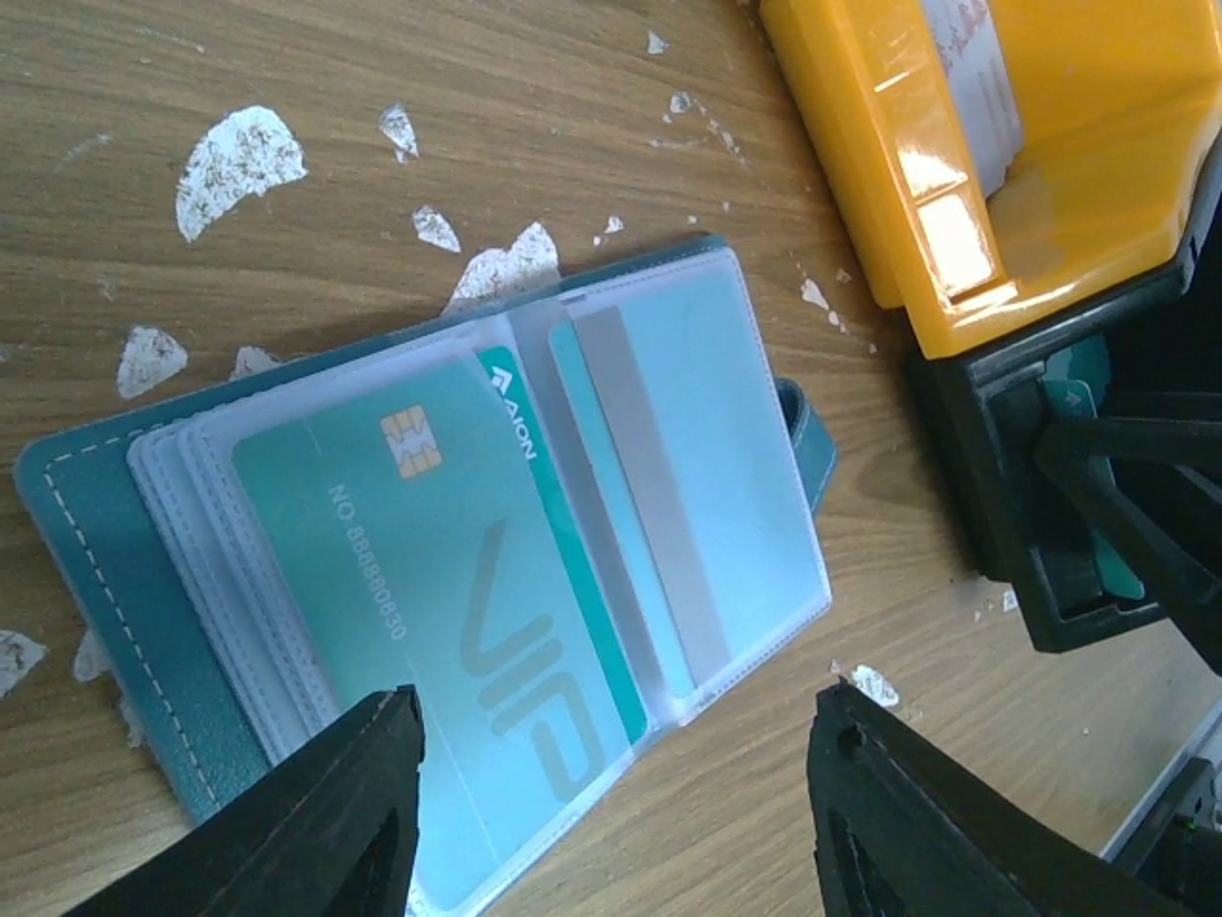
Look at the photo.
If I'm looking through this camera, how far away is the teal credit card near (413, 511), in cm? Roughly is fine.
13 cm
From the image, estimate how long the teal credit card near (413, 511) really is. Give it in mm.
86 mm
